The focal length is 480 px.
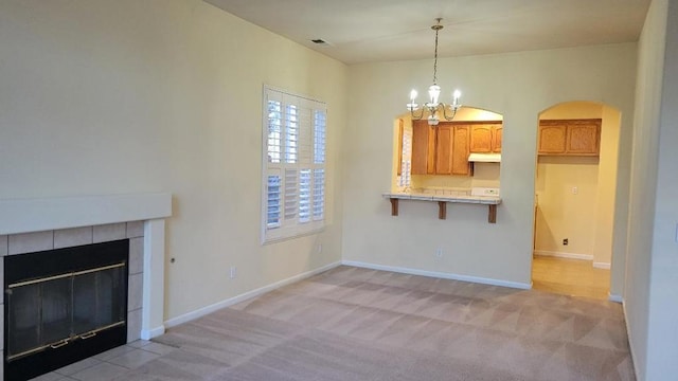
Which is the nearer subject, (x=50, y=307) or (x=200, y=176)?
(x=50, y=307)

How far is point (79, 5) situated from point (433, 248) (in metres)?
4.93

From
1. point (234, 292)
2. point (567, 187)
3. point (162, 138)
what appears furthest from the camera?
point (567, 187)

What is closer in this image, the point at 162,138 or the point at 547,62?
the point at 162,138

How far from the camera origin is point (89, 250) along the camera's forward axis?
139 inches

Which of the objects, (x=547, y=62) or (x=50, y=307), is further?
(x=547, y=62)

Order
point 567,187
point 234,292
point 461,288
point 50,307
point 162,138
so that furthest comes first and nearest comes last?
point 567,187 > point 461,288 > point 234,292 > point 162,138 > point 50,307

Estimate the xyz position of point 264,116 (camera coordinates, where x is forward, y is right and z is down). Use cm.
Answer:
(525, -82, -81)

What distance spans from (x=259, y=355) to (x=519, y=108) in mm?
4295

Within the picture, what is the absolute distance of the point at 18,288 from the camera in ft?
10.2

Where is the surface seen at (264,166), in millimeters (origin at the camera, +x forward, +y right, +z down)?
(5297, -830, -265)

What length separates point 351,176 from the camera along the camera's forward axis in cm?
706

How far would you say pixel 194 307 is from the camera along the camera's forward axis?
14.8 feet

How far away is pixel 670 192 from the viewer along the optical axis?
2.90 m

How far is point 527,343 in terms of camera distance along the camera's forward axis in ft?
13.5

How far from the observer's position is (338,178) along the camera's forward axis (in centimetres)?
694

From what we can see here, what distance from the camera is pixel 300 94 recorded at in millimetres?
5875

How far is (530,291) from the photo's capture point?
5.85m

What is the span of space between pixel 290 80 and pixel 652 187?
3.90 metres

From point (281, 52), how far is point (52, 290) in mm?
3433

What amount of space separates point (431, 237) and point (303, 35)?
10.3ft

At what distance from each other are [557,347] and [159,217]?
3.52m

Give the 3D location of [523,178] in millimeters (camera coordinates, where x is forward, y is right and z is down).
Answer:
(5953, 2309, -152)
